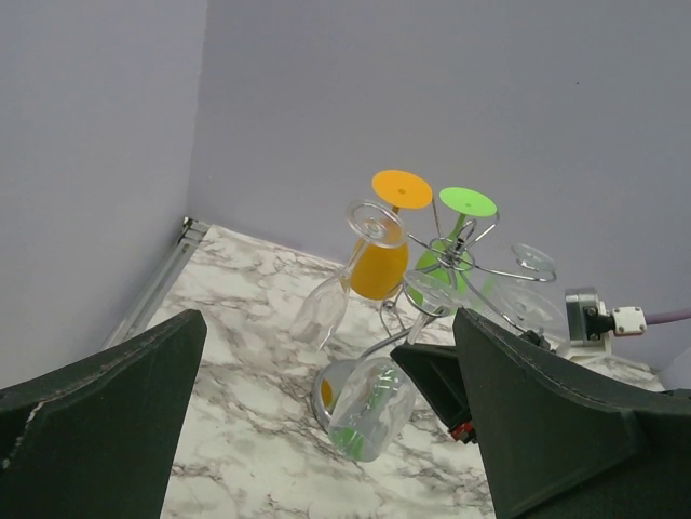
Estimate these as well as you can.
Q1. Going by depth from the camera, is pixel (x=373, y=203) the nearer one relative to pixel (x=358, y=123)? True or false?
A1. True

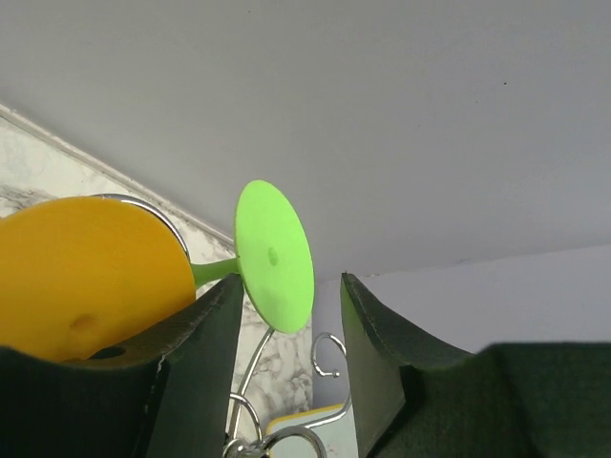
Q2. Going by depth from the camera, is pixel (x=341, y=59) the nearer one relative to pixel (x=357, y=156)? True or false?
A2. True

